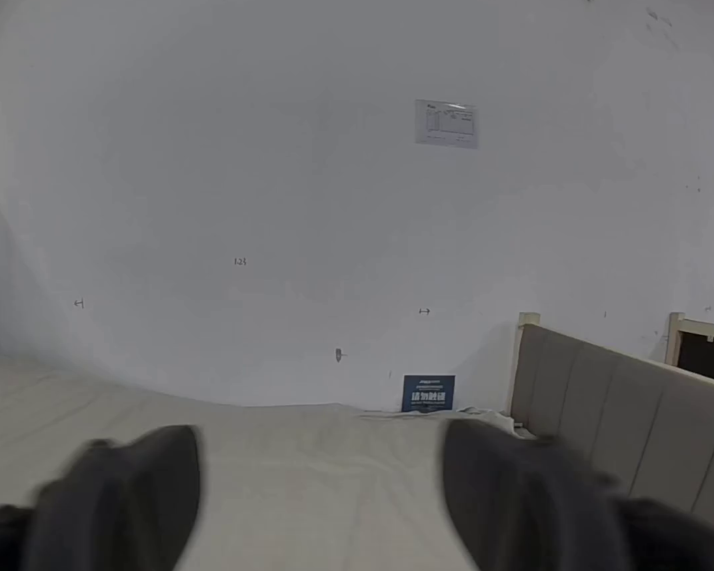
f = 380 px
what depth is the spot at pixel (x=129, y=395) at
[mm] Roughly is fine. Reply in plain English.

Roughly 1056 mm from the viewpoint.

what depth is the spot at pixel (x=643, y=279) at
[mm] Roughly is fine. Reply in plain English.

Roughly 1289 mm from the viewpoint.

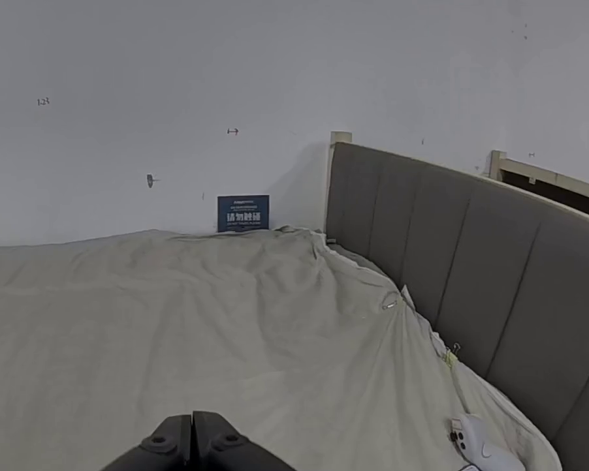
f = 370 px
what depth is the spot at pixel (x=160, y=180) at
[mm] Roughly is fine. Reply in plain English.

Roughly 1142 mm from the viewpoint.

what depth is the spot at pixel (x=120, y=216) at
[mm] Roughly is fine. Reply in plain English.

Roughly 1129 mm from the viewpoint.

